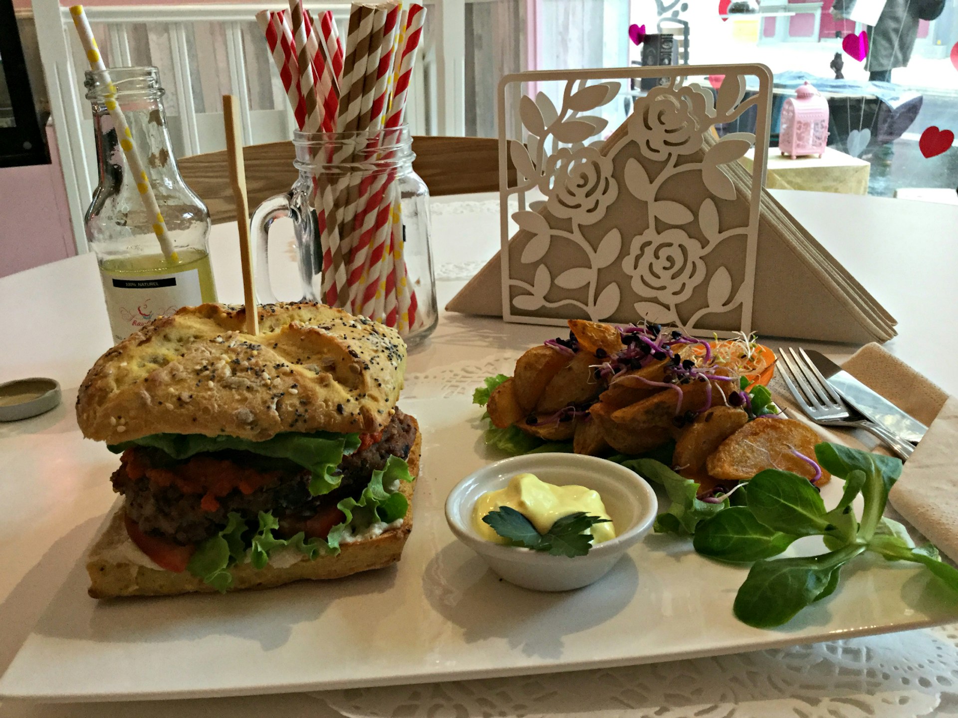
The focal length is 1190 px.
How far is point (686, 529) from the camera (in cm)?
44.7
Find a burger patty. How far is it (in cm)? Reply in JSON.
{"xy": [260, 486], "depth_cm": 44.2}
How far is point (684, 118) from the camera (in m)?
0.607
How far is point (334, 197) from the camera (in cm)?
59.6
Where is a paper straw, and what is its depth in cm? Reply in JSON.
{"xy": [393, 122], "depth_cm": 61.7}
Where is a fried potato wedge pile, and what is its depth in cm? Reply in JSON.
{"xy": [647, 406], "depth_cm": 48.4}
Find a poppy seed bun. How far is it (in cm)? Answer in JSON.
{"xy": [246, 374], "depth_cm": 44.2}
